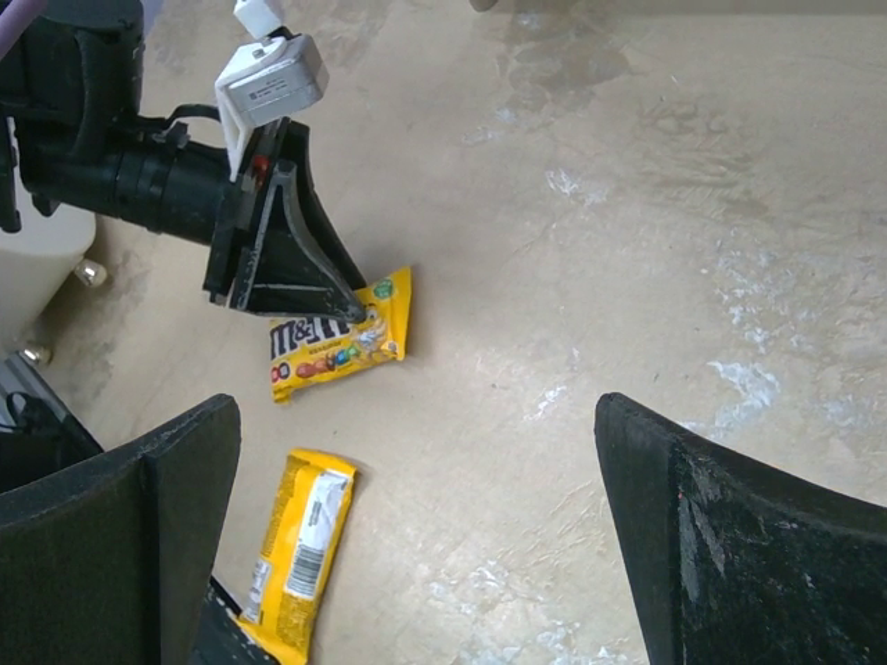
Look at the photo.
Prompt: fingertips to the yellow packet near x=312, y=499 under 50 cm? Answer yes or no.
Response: yes

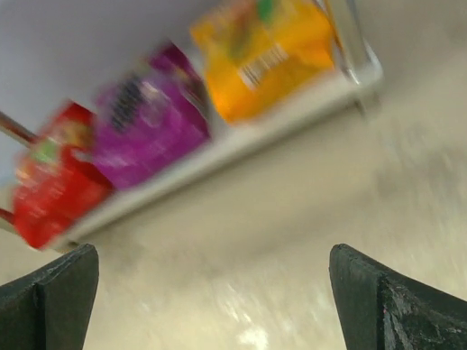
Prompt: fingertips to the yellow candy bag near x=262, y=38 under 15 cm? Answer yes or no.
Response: no

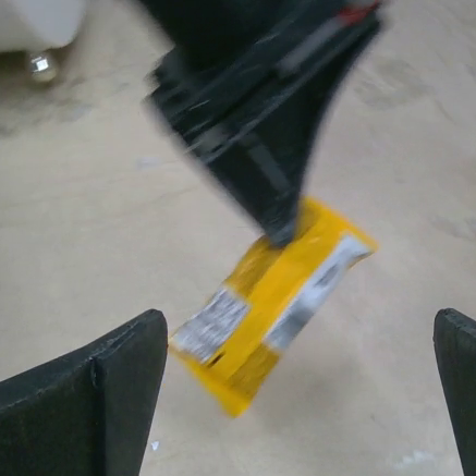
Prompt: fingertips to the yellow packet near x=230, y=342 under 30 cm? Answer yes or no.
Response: yes

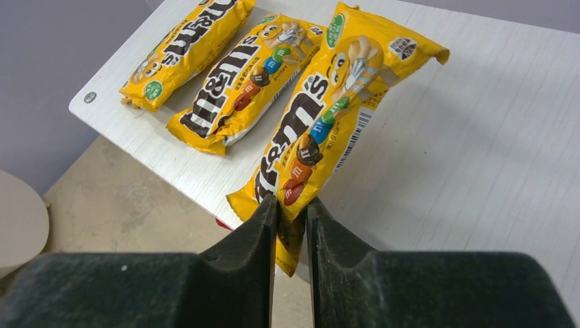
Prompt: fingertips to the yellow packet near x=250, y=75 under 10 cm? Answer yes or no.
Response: yes

